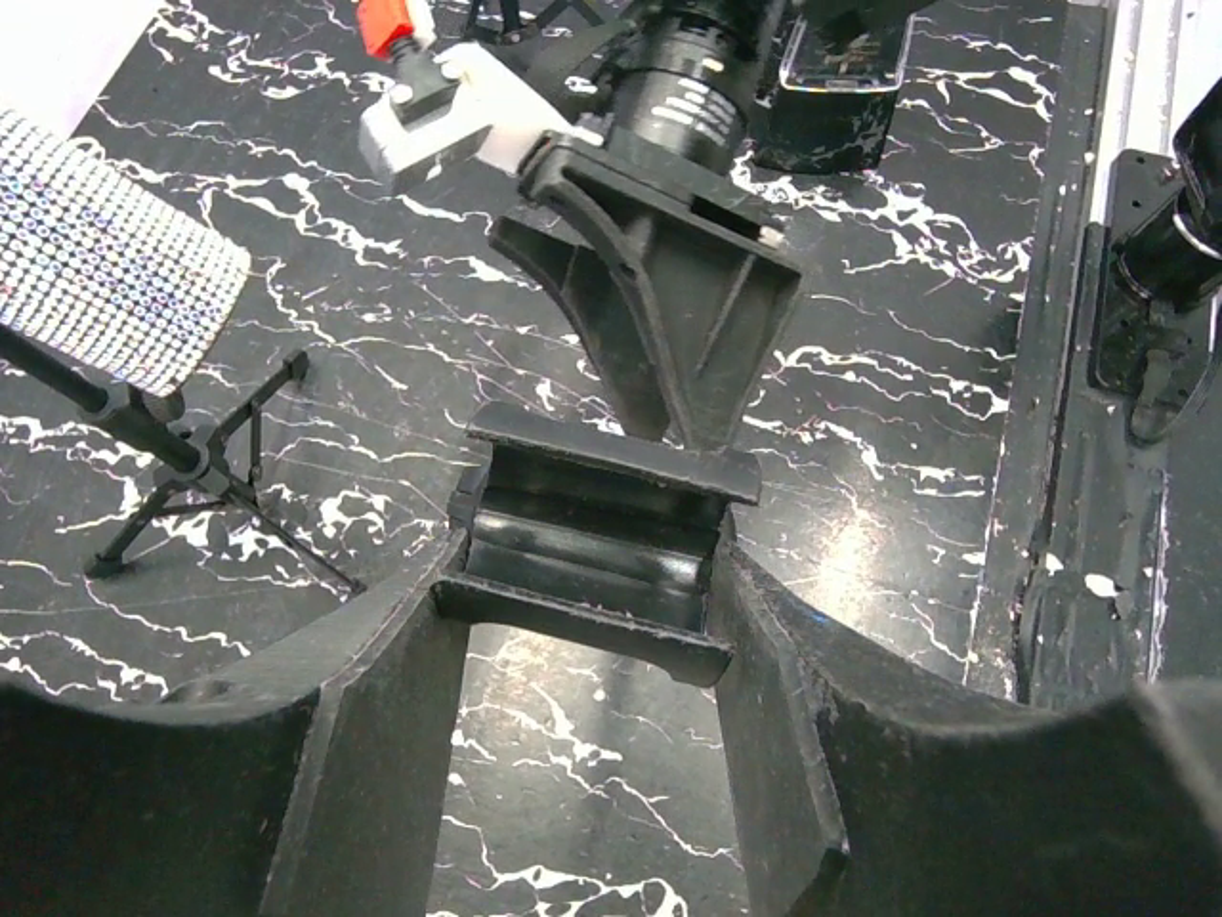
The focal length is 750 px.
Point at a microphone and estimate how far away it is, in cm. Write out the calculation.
Pixel: (117, 281)
Opposite edges: (41, 343), (132, 181)
Size in pixels = √((132 - 41)² + (343 - 181)²) = 186 px
Physical size ≈ 3.9 cm
Distance = focal length × physical size / size in pixels = 750 × 3.9 / 186 = 15.7 cm
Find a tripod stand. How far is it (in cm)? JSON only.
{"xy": [142, 421], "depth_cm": 32.4}
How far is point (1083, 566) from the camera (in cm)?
44.8
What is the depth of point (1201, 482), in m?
0.461
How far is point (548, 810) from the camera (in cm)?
40.4
